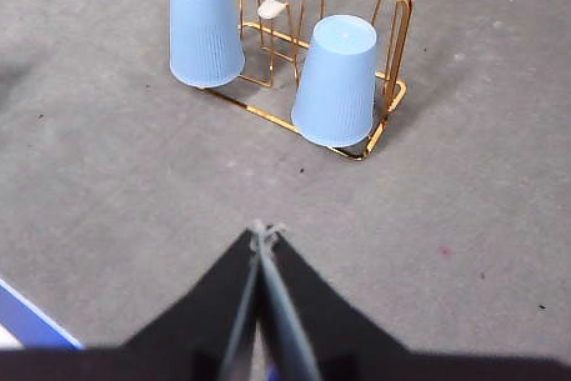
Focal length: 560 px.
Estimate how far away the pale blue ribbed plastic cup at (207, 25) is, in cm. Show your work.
Physical size ~ 6.4 cm
Endpoints: (170, 25), (236, 25)
Size in the image = 236 - 170 = 66 px
Depth = focal length * physical size / size in the image = 560 * 6.4 / 66 = 54.3 cm
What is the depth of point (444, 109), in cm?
62.6
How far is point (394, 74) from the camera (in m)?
0.558
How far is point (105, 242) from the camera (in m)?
0.529
